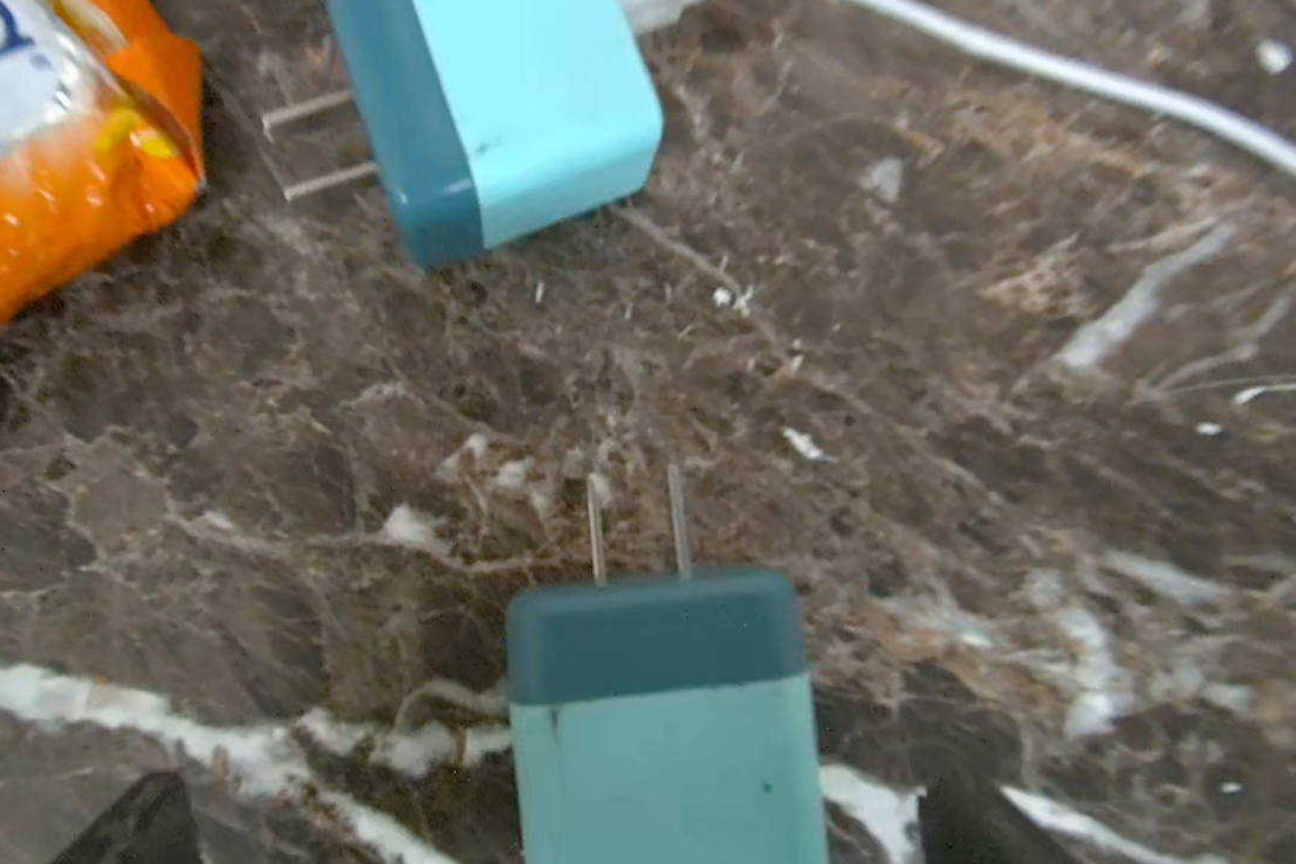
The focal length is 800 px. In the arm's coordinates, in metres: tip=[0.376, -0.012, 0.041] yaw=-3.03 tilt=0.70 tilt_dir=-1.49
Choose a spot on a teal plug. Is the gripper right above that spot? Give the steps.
Teal plug: at (663, 766)
Going straight down, the gripper lands at: (546, 806)
Gap right in the image: about 0.016 m
Gap up in the image: about 0.005 m
Image right, in the arm's axes = (cos(yaw), sin(yaw)) = (cos(-3.03), sin(-3.03)) = (-0.994, -0.111)
Image up, in the arm's axes = (-sin(yaw), cos(yaw)) = (0.111, -0.994)
Move = gap right * image right + gap up * image up = 0.016 * (-0.994, -0.111) + 0.005 * (0.111, -0.994) = (-0.015, -0.007) m
Goal = tip + move = (0.376, -0.012) + (-0.015, -0.007) = (0.361, -0.019) m
Length of the move = sqrt((-0.015)^2 + (-0.007)^2) = 0.017 m
Lined up (within 0.02 m)? 0.017 < 0.02, so yes
